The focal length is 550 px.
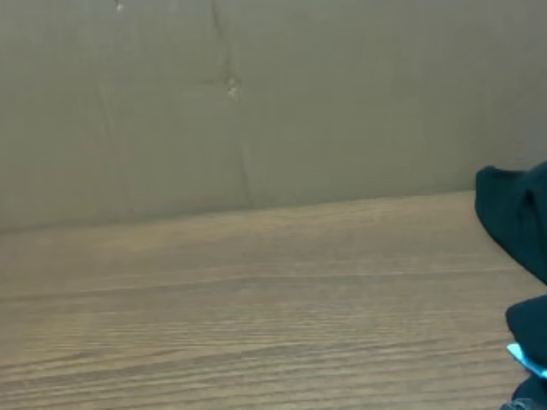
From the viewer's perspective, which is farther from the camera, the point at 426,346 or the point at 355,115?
the point at 355,115

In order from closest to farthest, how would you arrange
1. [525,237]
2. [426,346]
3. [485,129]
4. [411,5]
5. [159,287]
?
1. [426,346]
2. [525,237]
3. [159,287]
4. [411,5]
5. [485,129]

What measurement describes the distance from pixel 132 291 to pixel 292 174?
0.238m

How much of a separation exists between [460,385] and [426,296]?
0.339 ft

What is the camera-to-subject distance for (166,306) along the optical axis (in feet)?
1.574

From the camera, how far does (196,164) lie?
2.131ft

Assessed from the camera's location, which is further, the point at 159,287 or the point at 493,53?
the point at 493,53

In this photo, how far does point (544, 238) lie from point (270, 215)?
0.928ft

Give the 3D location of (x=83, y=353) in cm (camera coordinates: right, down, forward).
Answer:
(-15.4, 12.1, 43.0)

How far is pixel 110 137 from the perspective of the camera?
0.641 meters

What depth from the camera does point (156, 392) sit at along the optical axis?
37.7cm

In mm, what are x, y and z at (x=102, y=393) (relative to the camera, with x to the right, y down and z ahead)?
(-124, 137, 382)

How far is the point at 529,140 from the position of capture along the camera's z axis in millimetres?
617

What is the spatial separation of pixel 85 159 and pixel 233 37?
23.2 cm

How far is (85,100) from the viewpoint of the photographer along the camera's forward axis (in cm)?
62.4

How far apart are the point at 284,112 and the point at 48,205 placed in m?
0.323

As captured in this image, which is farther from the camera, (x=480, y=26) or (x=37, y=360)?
(x=480, y=26)

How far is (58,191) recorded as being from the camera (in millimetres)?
672

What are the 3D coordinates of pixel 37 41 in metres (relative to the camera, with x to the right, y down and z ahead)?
(-0.263, -0.182, 0.598)

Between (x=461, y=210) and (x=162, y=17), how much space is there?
0.372 m

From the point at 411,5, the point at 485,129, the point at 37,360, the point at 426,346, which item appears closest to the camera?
the point at 426,346

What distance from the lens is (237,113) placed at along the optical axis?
0.622 metres

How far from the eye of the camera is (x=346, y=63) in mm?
594
